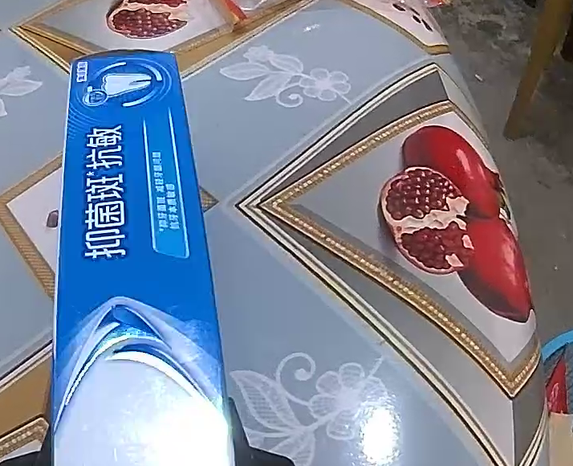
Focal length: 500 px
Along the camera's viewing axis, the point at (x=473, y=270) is 16.2 centimetres out.
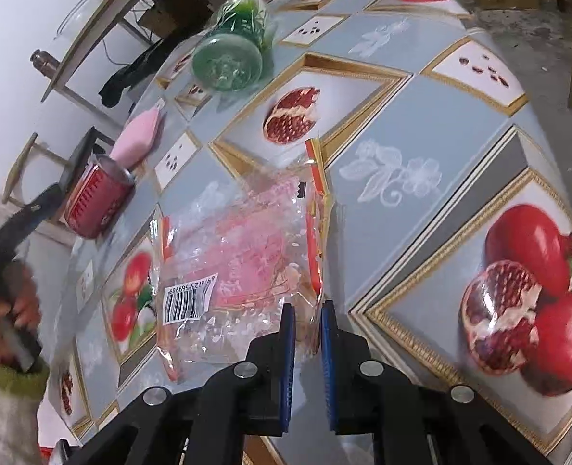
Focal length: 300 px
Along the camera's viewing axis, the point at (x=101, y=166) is 28.8 centimetres out.
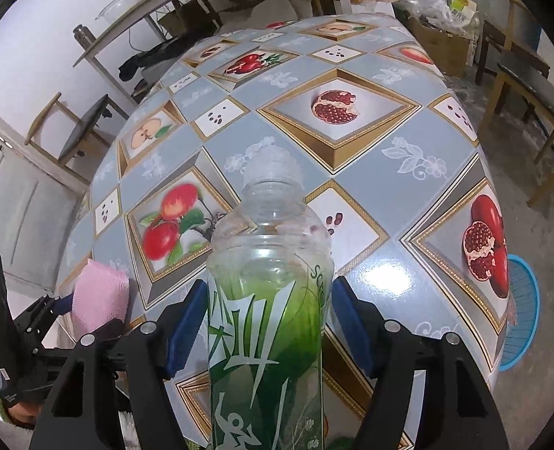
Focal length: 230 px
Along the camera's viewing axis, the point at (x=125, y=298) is 17.3 centimetres out.
